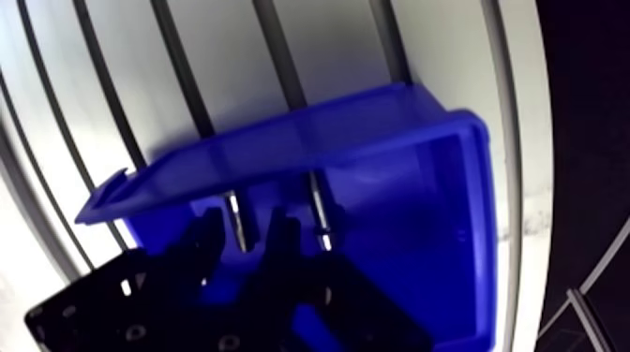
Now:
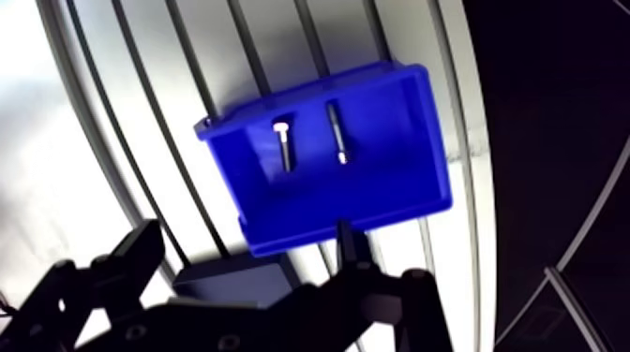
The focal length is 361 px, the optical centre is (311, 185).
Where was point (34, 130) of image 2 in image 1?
out of view
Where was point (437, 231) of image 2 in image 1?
hidden
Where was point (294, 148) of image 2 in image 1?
[253, 220]
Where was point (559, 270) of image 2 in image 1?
[582, 292]
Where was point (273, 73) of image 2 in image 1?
[216, 103]
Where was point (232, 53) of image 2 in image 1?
[157, 73]
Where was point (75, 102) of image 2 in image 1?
out of view
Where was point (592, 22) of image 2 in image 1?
out of view
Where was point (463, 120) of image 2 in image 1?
[520, 181]
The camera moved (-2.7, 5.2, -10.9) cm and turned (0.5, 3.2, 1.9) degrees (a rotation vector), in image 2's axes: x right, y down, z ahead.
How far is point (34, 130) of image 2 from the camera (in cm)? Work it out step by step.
Match in image 1: out of view, so can't triangulate
Depth ≈ 29.5 cm
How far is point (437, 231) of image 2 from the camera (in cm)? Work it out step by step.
Match in image 1: hidden, so can't triangulate
Depth ≈ 33.3 cm
